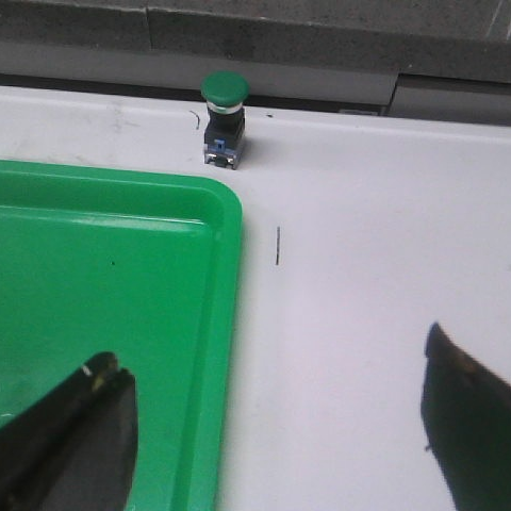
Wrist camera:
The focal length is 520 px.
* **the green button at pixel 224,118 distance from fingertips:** 33.7 centimetres
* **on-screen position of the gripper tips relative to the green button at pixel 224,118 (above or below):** below
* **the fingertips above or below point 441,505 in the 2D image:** above
